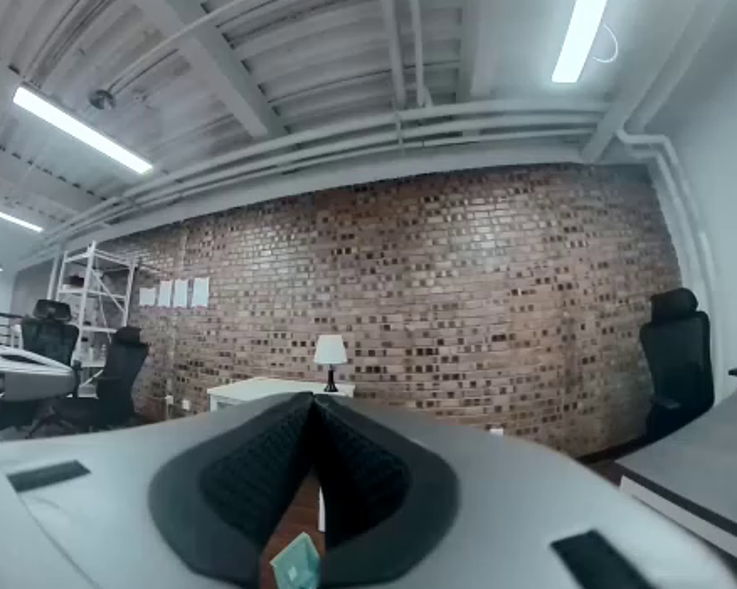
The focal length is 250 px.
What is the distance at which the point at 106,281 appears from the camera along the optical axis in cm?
215.9

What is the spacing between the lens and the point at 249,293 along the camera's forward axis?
1.923 metres

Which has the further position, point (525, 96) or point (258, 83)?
point (525, 96)

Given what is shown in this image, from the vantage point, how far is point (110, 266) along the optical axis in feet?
6.714

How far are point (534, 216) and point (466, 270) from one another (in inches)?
27.17

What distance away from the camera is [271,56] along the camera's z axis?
1118 mm

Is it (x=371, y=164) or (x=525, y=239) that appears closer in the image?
(x=525, y=239)

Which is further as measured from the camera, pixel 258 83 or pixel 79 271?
pixel 79 271

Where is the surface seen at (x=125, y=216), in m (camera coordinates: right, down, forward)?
(-3.217, -0.984, 2.274)

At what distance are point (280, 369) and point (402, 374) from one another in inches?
35.47

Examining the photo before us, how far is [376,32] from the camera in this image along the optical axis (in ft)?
3.549

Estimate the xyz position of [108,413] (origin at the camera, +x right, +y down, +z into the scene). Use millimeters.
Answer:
(-1801, 959, 1160)

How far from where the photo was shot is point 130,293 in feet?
6.780

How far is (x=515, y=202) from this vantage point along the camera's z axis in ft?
5.790

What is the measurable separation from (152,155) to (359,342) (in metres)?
2.707

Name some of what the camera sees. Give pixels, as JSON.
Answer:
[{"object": "dustpan", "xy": [295, 569]}]

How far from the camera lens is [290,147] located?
6.166ft

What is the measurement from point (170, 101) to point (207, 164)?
60.5 centimetres
